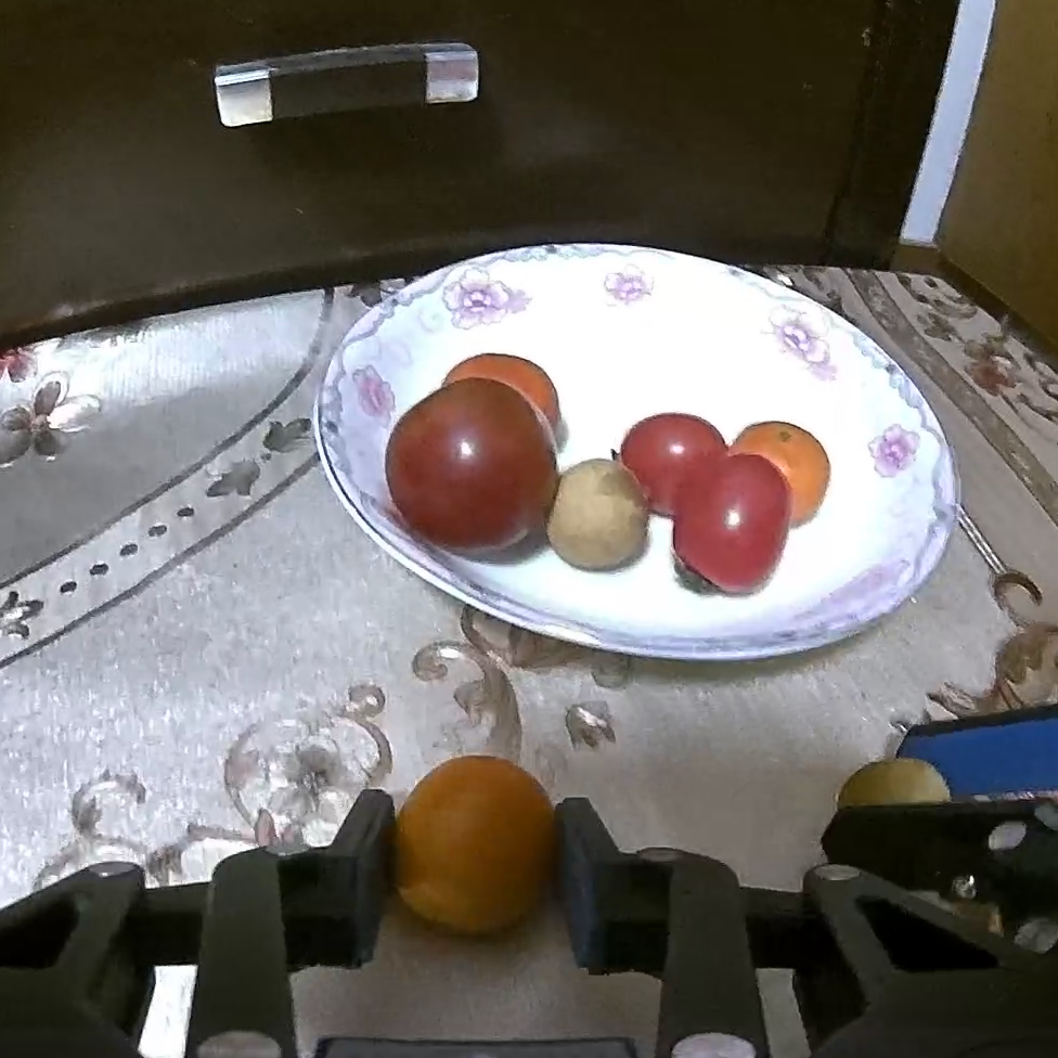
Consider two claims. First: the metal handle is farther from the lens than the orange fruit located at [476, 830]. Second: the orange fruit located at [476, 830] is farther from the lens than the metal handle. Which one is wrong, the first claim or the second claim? The second claim
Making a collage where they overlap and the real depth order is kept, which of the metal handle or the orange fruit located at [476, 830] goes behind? The metal handle
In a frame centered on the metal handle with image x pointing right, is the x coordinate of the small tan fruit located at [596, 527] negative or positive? Positive
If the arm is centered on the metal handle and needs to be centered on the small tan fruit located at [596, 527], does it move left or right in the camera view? Right
